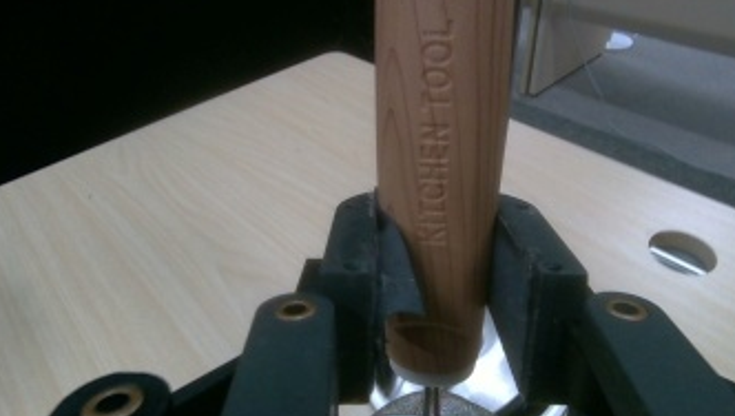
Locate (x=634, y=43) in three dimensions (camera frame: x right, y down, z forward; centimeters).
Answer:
(144.0, -89.0, 250.9)

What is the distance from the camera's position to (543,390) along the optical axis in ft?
0.247

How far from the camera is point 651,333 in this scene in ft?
0.202

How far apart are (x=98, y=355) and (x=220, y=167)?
21.5cm

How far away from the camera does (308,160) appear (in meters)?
0.495

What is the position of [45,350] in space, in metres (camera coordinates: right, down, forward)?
(-0.230, 0.102, 0.353)

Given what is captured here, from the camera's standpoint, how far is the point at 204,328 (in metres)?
0.354

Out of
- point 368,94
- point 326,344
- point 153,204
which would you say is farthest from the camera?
point 368,94

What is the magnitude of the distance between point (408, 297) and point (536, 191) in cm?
38.3

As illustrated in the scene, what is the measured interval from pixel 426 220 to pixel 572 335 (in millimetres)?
31

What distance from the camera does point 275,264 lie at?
1.289 ft

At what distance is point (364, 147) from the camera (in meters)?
0.505

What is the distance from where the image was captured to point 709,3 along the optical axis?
1.483 meters

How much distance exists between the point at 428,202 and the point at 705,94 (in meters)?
2.581

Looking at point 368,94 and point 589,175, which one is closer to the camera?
point 589,175

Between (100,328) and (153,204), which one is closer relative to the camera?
(100,328)

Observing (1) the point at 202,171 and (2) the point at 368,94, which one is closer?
(1) the point at 202,171

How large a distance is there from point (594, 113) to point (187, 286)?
2.080 m

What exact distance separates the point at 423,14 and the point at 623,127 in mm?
2196

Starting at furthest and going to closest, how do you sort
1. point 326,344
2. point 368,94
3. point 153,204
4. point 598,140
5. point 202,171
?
point 598,140 > point 368,94 > point 202,171 > point 153,204 > point 326,344

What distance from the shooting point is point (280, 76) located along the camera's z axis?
2.109 feet

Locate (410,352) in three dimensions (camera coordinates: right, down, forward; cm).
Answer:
(0.8, 2.8, 9.3)

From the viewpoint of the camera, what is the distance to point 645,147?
1860mm
